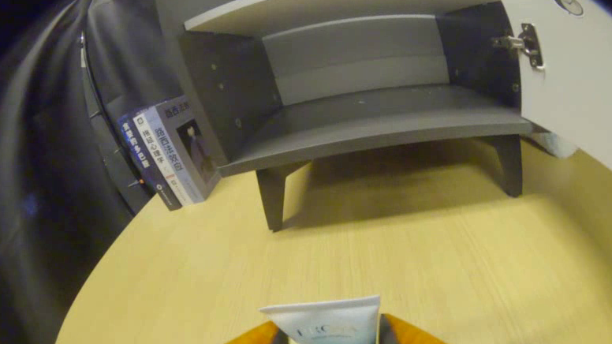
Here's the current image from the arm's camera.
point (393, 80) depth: 46.7 cm
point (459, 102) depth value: 29.4 cm
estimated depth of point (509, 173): 26.0 cm
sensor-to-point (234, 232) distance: 38.4 cm
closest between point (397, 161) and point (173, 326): point (173, 326)
